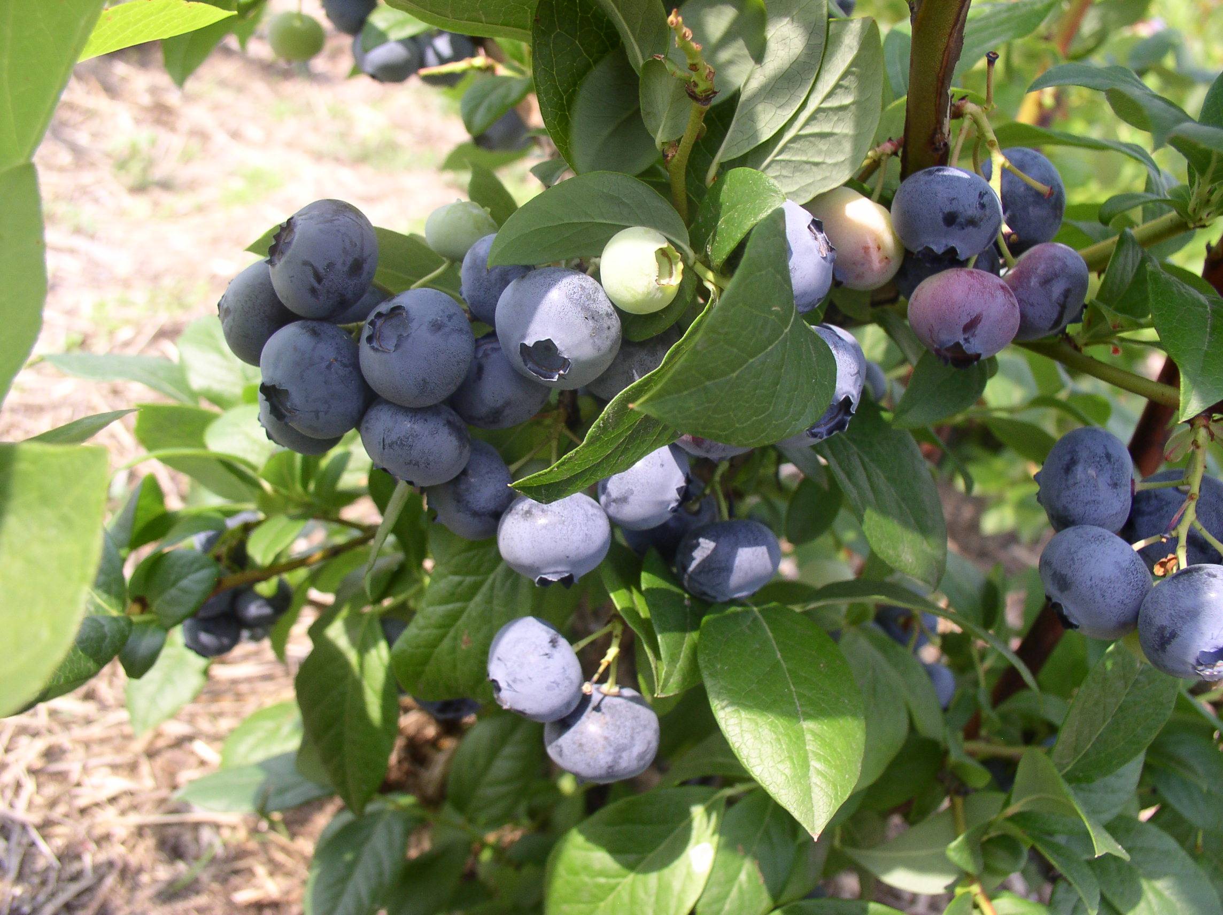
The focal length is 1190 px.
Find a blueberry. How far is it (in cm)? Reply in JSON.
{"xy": [558, 327], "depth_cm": 15.0}
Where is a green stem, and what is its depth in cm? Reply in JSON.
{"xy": [1105, 371], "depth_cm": 18.0}
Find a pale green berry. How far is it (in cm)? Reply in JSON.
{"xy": [640, 270], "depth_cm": 14.9}
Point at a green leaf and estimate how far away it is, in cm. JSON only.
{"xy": [784, 706], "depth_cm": 17.4}
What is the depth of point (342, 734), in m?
0.23
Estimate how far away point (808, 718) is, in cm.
17.4
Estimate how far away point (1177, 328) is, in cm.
16.7
